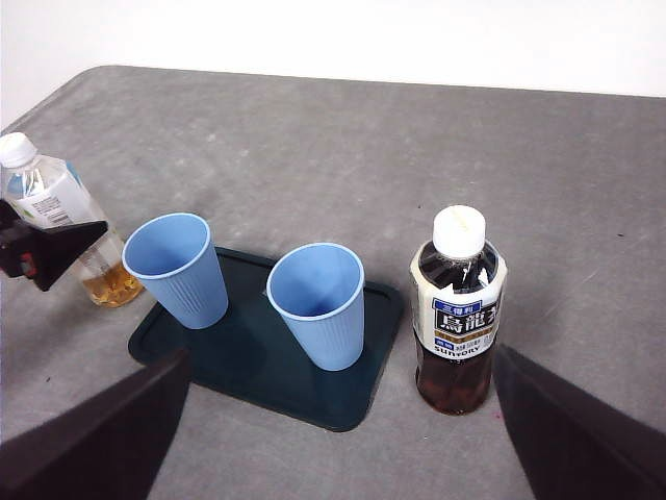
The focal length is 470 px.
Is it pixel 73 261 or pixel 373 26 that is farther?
pixel 373 26

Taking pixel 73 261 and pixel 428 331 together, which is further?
pixel 73 261

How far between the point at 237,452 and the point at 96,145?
0.594m

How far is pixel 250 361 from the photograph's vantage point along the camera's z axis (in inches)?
18.38

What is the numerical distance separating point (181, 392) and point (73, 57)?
1.115 meters

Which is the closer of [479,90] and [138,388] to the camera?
[138,388]

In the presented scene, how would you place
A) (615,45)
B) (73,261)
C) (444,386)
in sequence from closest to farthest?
(444,386), (73,261), (615,45)

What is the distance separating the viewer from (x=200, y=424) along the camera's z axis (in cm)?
43.4

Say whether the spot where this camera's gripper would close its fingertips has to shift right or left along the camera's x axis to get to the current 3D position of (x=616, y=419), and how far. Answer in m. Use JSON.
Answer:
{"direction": "right", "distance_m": 0.048}

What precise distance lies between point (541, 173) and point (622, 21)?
0.779 feet

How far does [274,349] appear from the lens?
0.473 metres

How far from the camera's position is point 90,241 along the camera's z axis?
18.31 inches

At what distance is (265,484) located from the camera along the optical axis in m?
0.392

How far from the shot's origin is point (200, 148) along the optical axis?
735 mm

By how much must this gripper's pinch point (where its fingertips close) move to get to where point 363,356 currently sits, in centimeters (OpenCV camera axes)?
(2.1, 7.5, 33.1)

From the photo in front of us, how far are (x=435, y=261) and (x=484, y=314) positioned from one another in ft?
0.153

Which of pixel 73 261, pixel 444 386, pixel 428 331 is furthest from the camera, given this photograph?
pixel 73 261

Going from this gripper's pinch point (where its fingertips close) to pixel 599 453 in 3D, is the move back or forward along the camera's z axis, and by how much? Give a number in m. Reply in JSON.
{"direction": "back", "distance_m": 0.044}

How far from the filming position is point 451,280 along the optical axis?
0.291m

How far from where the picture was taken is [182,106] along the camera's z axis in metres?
0.827

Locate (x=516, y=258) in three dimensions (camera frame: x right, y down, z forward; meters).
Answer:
(0.192, 0.011, 0.515)

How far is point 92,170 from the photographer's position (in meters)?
0.732

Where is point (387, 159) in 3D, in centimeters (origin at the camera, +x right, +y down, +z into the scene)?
(6.5, -12.4, 65.8)

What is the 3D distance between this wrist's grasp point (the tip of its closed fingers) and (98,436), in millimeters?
59

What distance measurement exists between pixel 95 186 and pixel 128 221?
112 millimetres

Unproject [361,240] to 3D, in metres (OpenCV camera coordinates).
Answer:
(0.024, -0.010, 0.563)

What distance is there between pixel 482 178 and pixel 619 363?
0.274 metres
